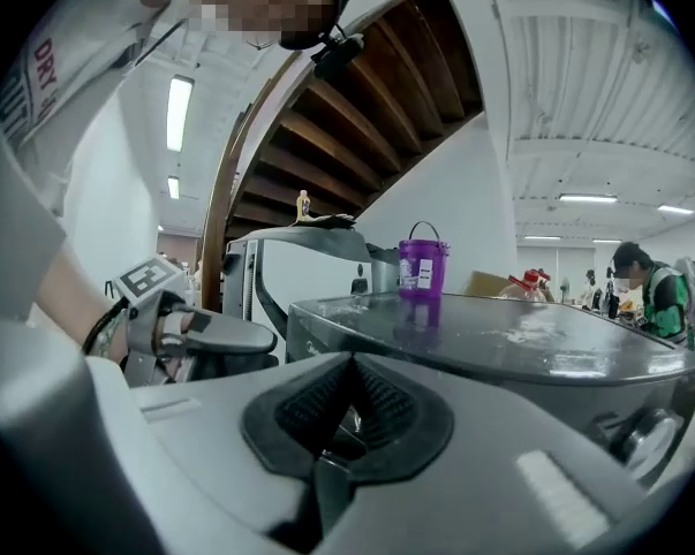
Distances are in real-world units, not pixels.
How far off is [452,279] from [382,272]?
0.718 meters

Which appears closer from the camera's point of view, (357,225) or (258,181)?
(258,181)

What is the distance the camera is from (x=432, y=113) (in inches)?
38.99

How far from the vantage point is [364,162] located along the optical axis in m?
1.406

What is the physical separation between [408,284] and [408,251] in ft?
0.329

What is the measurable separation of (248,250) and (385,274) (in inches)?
33.15

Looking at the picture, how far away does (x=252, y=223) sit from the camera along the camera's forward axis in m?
1.538

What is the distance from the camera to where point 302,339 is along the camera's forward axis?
26.4 centimetres

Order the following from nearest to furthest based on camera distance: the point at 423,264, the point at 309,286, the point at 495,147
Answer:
the point at 423,264 < the point at 309,286 < the point at 495,147

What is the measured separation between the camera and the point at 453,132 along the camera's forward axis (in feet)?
3.847

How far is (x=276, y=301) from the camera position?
22.34 inches

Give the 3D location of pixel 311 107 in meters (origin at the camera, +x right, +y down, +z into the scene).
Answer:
(-0.241, -1.074, 0.818)

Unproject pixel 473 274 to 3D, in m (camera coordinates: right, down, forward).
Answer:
(0.822, -0.011, 0.990)

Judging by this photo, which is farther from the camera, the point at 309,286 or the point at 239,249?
the point at 239,249

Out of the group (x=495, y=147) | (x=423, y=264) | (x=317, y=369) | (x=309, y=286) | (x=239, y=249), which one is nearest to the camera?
(x=317, y=369)

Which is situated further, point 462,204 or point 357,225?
point 357,225

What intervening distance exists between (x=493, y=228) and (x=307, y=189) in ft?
5.395

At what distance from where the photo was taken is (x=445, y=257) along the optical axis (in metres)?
0.478

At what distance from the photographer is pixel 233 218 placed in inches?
51.62

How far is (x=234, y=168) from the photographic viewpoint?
1207 mm

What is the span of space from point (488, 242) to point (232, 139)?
7.821ft

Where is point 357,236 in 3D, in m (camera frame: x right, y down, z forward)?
(0.043, -0.173, 0.720)

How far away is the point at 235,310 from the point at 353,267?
53.7cm
